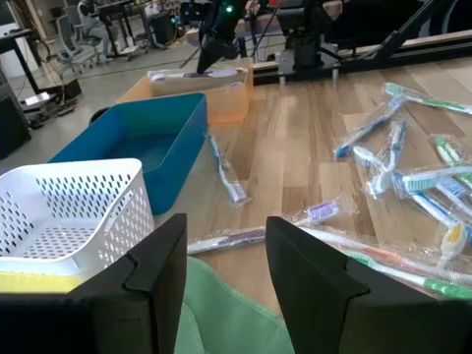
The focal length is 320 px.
Would a person carrying the white basket at 64,216 over to the green cloth at 228,325 have to move it toward the right or the left side of the photo?
Answer:
Right
is the white basket at 64,216 closer to the camera than the green cloth at 228,325 or farther? one word please
Answer:
Farther
Relative to where the white basket at 64,216 is in the frame, is the green cloth at 228,325 up or down?
Answer:
Down
